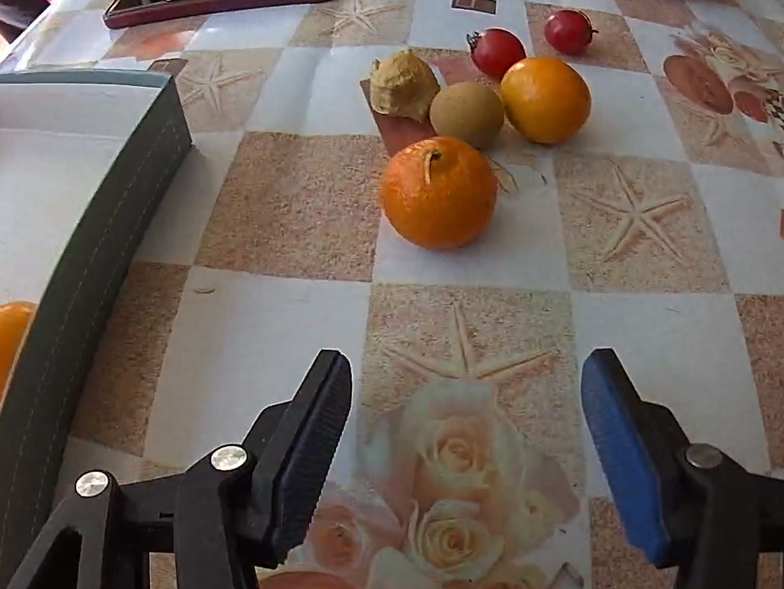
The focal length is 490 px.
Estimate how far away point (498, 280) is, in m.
0.155
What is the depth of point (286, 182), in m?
0.172
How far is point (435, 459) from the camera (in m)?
0.121
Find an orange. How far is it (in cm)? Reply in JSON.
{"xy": [438, 190], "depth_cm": 14.3}
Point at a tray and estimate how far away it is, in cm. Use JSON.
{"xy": [73, 161], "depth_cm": 16.4}
